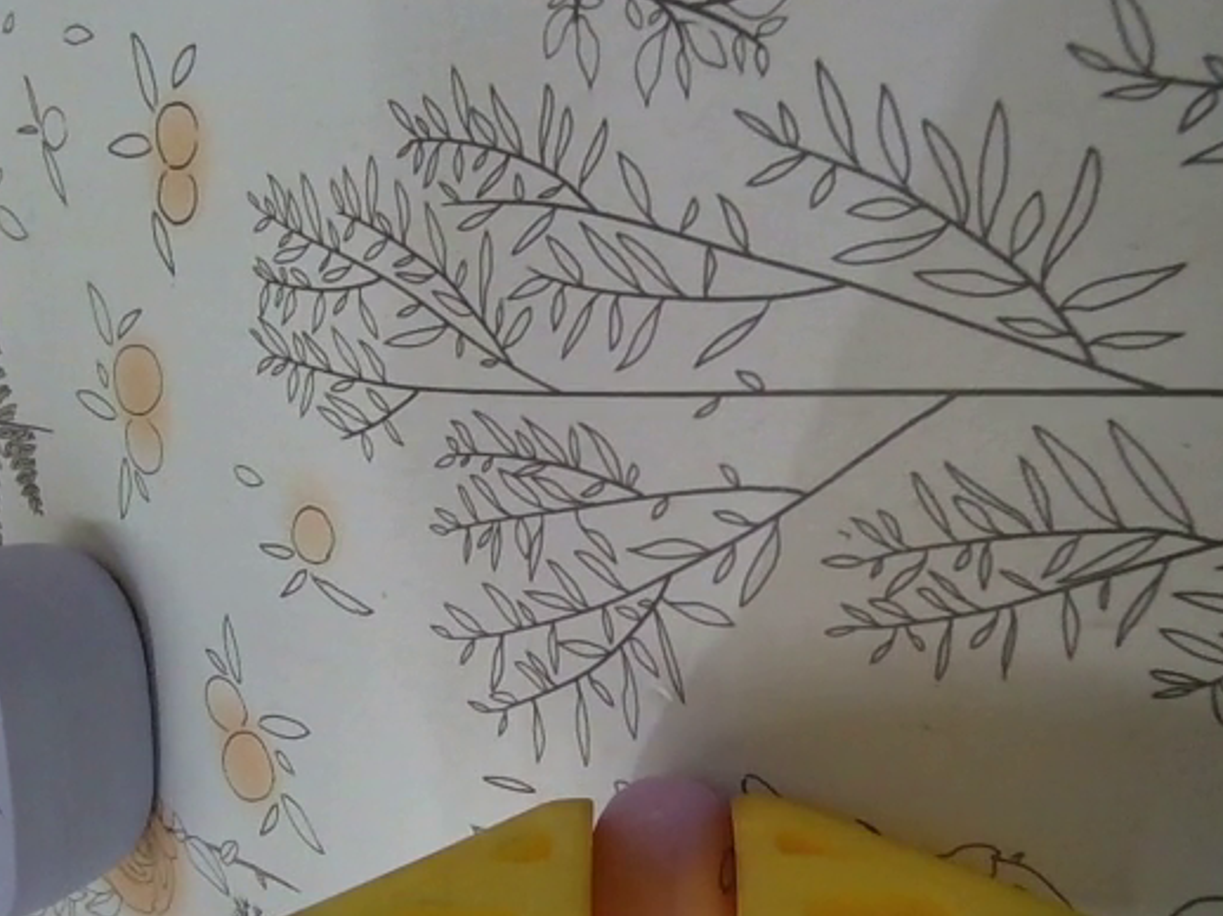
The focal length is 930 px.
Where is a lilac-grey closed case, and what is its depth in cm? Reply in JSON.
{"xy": [10, 723], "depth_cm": 12.8}
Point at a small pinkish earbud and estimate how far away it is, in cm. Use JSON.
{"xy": [662, 898], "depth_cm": 8.5}
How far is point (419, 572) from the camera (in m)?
0.115
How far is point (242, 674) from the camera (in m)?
0.137
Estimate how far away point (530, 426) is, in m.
0.103
